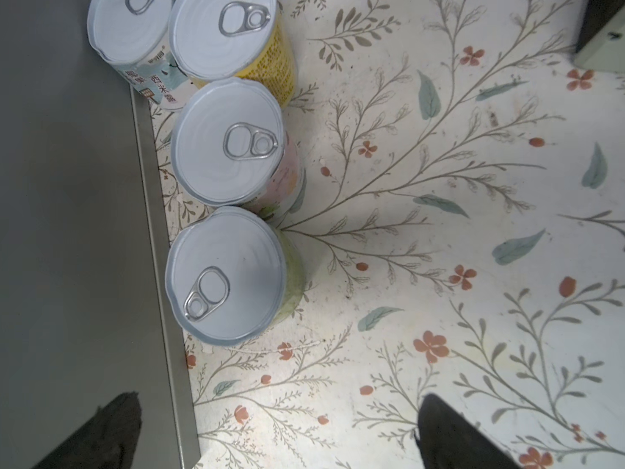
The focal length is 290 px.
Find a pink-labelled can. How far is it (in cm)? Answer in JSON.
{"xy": [235, 157], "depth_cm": 16.9}
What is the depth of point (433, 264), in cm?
18.9
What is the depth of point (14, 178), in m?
0.143
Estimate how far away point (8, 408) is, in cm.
11.9
